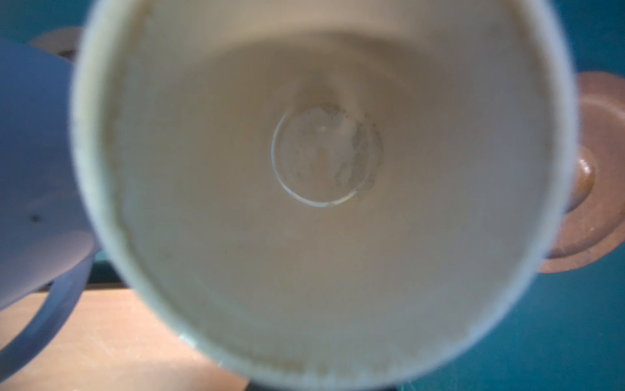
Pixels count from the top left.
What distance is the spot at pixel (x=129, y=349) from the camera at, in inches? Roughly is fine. 6in
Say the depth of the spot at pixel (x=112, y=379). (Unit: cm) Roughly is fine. 16cm
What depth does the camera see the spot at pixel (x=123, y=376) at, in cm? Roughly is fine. 16cm
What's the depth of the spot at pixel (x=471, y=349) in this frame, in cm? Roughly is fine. 16cm
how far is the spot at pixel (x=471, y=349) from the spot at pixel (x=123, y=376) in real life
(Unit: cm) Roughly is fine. 26cm
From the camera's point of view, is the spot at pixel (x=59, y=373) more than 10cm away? yes
